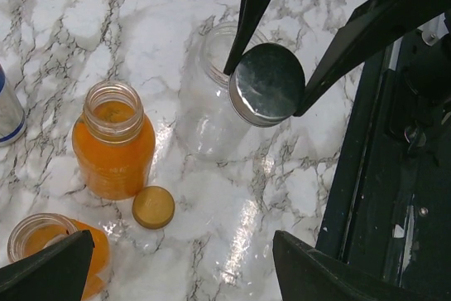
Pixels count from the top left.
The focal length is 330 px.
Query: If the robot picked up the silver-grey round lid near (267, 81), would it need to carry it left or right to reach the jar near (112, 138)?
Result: left
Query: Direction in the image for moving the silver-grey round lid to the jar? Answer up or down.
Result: down
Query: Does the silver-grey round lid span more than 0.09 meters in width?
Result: Nope.
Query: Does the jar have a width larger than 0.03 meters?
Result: Yep.
